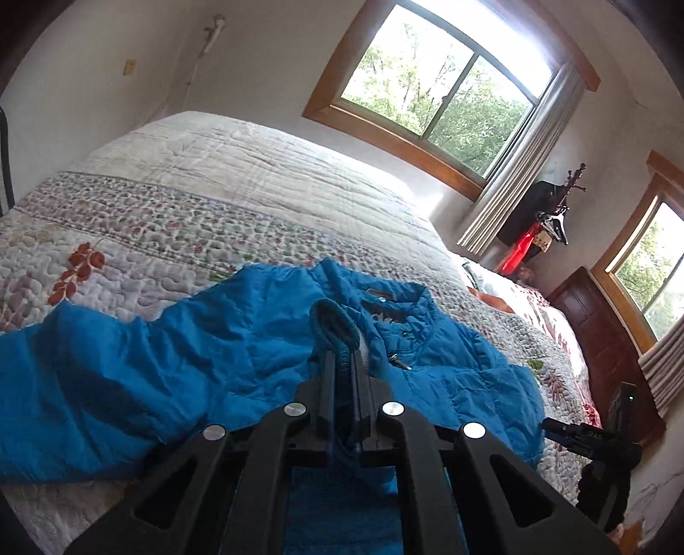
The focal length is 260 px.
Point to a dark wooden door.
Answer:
[599, 333]

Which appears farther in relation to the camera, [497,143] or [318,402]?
[497,143]

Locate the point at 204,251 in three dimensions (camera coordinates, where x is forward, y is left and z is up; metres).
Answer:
(0.301, 0.175, 0.051)

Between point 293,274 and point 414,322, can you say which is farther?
point 414,322

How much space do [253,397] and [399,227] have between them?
543 millimetres

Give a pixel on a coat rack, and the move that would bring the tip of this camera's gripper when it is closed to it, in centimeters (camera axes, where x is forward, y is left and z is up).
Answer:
(551,213), offset (147.3, -176.5, 68.6)

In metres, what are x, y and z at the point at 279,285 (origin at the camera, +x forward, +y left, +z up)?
(0.278, 0.066, 0.005)

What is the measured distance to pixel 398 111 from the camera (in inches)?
58.03

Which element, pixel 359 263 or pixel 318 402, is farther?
pixel 359 263

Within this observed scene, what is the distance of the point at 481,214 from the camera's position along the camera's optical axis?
176.2 cm

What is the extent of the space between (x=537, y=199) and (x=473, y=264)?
1.00 meters

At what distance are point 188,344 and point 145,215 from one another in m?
0.24

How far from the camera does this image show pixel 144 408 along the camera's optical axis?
12.3 centimetres

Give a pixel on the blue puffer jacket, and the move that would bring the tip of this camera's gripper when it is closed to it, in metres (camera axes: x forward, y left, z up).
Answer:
(213,341), offset (0.074, 0.110, -0.009)

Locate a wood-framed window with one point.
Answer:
(435,86)

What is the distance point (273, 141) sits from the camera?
2.380ft

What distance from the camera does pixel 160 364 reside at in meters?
0.17

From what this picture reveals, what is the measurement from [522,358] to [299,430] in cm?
61.9

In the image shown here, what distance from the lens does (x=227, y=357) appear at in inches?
7.92

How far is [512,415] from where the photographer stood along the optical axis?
25.4 cm

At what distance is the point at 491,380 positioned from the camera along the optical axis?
0.997 feet

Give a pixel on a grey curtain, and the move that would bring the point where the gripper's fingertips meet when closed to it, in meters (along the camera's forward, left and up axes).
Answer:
(521,162), offset (1.315, -1.347, 0.996)
